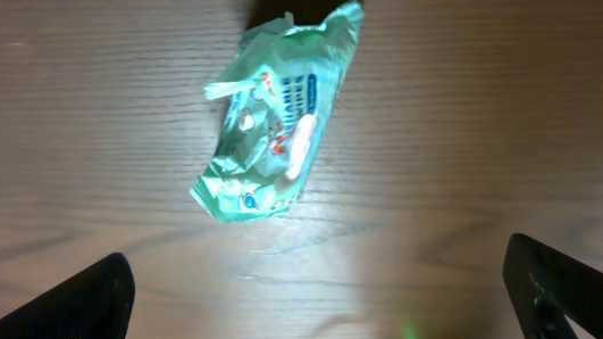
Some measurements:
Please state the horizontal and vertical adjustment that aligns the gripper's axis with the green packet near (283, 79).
Move the gripper 1.0 cm to the left and 3.2 cm up.
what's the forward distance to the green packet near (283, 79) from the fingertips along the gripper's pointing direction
Roughly 7.3 cm ahead of the tips.
